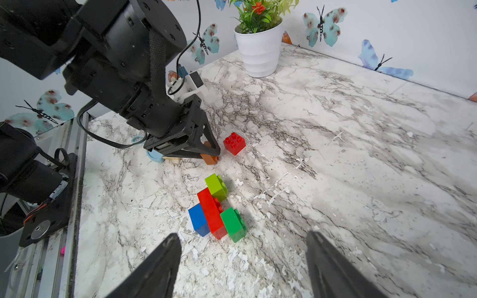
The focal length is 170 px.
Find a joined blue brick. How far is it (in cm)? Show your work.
Pixel: (198, 217)
Edge pixels: (193, 207), (204, 236)
Size in pixels = sqrt((204 - 193)^2 + (236 - 207)^2) = 31 px
Physical size ≈ 4.2 cm
Depth = focal length * physical size / size in pixels = 170 * 4.2 / 31 = 23.0 cm
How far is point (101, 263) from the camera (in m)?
0.249
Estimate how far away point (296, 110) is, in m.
0.378
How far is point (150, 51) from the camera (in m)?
0.143
